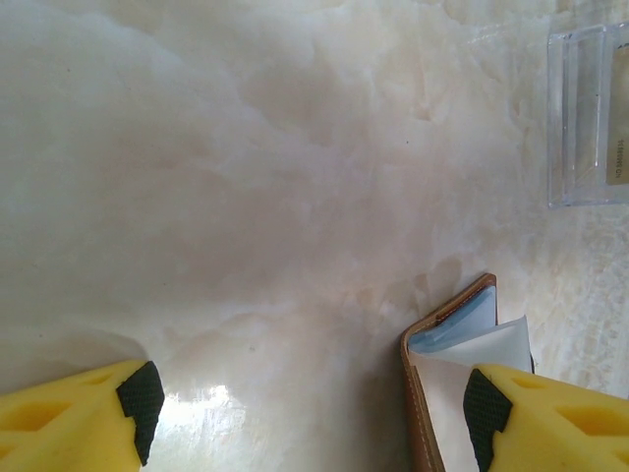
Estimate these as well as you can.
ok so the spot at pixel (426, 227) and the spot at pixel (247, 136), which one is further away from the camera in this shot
spot at pixel (426, 227)
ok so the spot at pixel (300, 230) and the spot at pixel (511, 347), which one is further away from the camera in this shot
spot at pixel (511, 347)
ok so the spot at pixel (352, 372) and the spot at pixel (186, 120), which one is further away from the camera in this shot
spot at pixel (352, 372)
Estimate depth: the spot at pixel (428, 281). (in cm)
17.3
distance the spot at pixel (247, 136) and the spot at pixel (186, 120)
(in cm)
1.7
